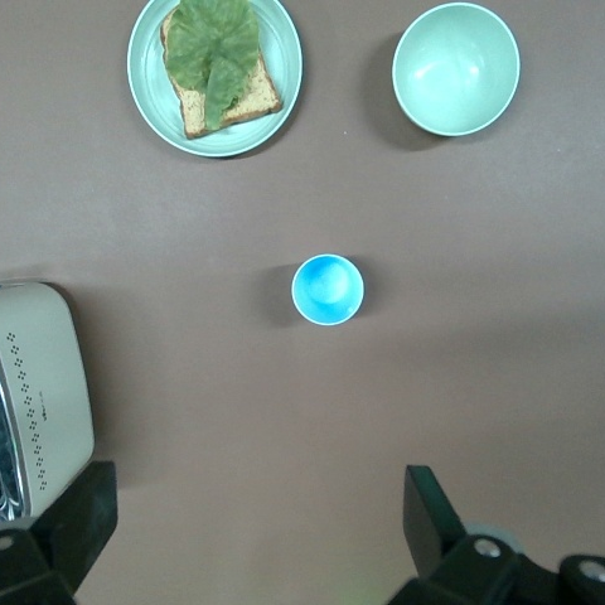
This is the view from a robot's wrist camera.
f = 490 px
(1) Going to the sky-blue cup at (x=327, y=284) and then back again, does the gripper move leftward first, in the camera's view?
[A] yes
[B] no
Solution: B
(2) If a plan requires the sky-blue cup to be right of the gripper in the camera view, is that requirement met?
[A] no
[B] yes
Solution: B
